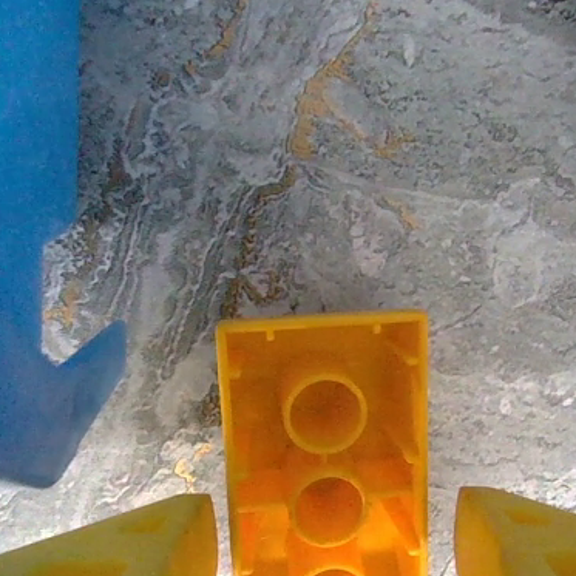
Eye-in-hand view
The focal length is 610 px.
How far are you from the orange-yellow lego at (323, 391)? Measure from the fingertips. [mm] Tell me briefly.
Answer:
The orange-yellow lego at (323, 391) sits 20 mm from the gripper's fingertips.
